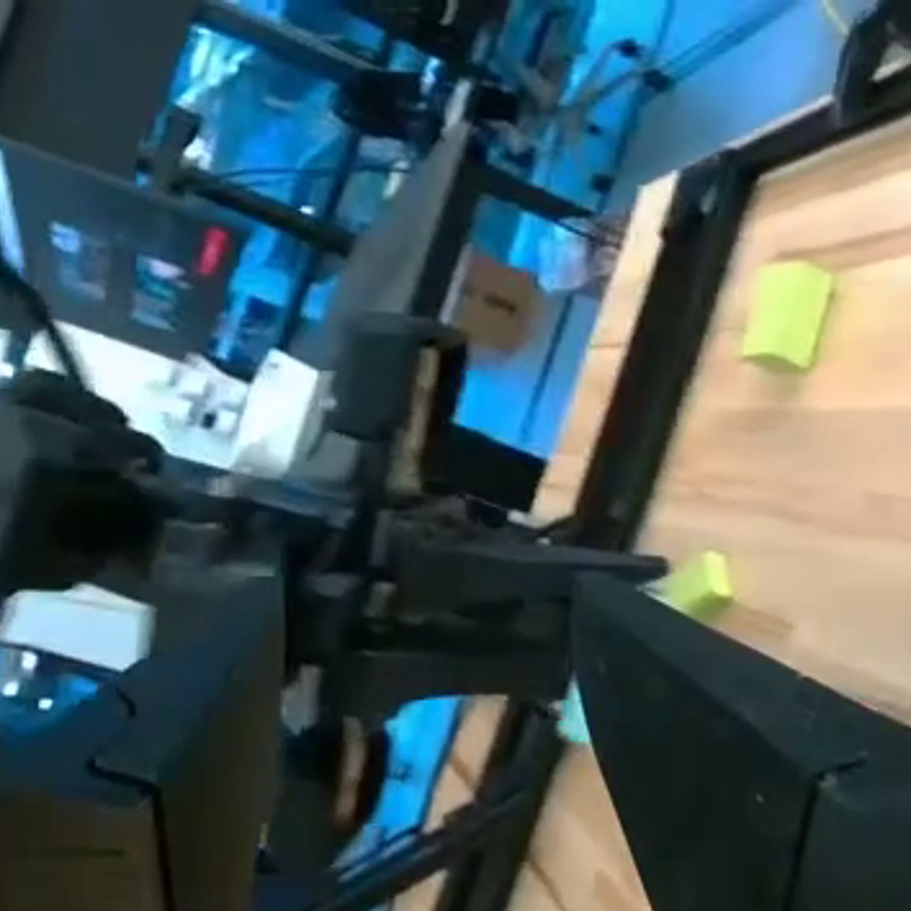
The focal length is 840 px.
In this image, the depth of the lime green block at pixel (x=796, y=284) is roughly 20 inches.
